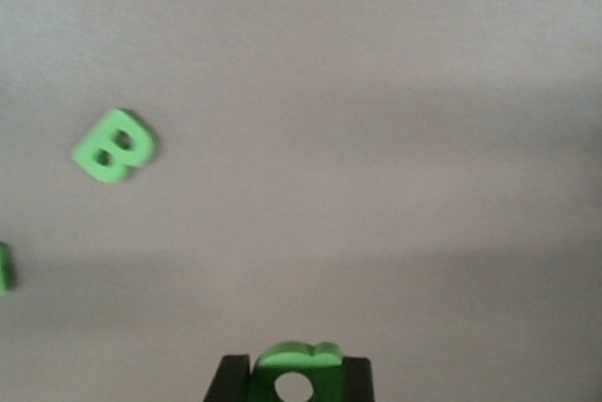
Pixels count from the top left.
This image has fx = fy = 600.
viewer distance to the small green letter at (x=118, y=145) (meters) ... 0.265
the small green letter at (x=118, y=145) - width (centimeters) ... 3.3
